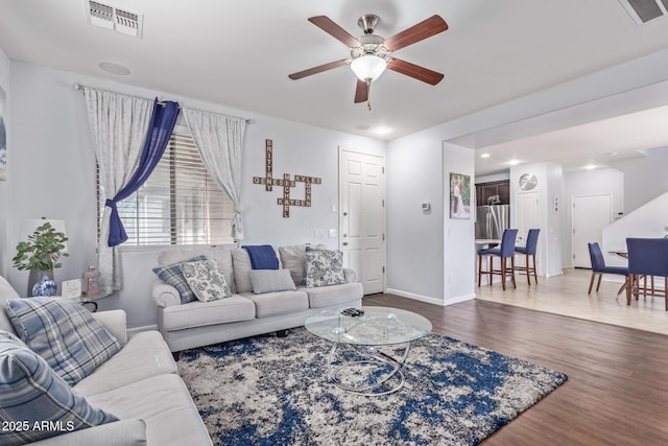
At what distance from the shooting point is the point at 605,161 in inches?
277

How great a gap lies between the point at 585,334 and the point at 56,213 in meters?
5.47

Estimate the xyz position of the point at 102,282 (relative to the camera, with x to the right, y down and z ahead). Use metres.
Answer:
(-2.29, 0.59, 3.18)

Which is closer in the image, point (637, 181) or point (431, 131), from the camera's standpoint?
point (431, 131)

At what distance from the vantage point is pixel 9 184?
291 centimetres

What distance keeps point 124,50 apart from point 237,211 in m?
1.93

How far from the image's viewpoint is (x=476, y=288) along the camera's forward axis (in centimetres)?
588

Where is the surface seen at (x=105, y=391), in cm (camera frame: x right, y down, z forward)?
(-104, 77, 147)

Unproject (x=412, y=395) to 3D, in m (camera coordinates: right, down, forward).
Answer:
(0.53, 1.15, 2.15)

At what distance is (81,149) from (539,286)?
7282 mm

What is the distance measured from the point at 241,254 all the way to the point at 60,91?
238cm

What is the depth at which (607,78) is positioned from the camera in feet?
10.1

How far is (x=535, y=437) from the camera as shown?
1.76 meters

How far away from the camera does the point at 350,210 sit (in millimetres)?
5172

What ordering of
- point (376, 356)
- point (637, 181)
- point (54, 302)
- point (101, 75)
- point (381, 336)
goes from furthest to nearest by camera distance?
point (637, 181) > point (101, 75) > point (376, 356) > point (381, 336) > point (54, 302)

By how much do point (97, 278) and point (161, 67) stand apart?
212cm

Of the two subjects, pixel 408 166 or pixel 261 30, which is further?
pixel 408 166

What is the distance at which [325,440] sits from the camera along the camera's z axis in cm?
171

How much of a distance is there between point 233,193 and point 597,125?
5.30 m

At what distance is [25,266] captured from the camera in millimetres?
2600

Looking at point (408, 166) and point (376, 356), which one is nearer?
point (376, 356)

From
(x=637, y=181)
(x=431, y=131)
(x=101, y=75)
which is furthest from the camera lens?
(x=637, y=181)

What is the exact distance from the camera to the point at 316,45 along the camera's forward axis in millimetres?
2672
